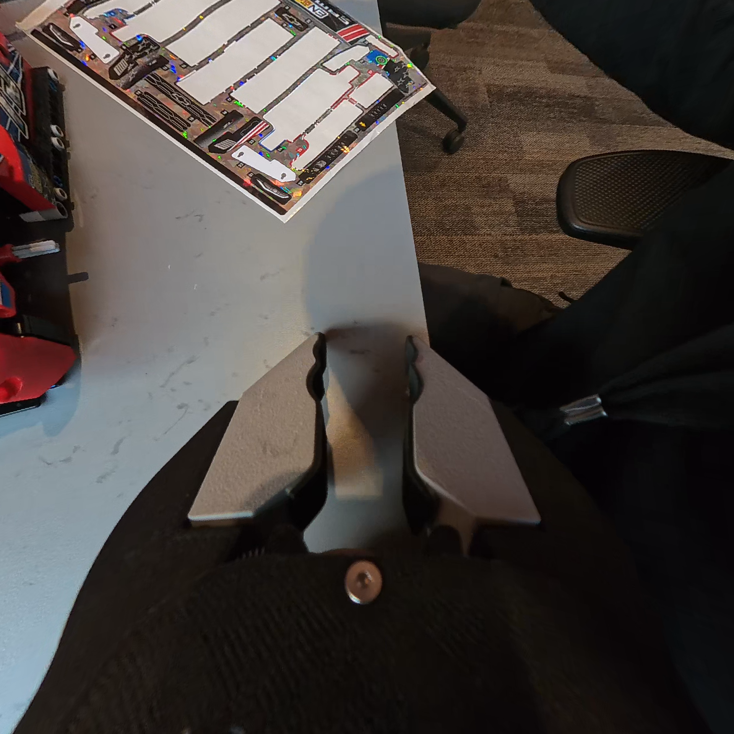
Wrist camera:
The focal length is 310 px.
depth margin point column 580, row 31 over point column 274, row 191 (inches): 1.8
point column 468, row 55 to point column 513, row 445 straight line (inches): 68.5
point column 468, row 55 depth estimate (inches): 48.2
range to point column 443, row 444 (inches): 3.1
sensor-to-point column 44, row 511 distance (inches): 4.9
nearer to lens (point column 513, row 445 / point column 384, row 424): point column 513, row 445
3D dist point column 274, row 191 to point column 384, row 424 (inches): 5.6
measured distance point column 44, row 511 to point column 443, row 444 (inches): 6.3
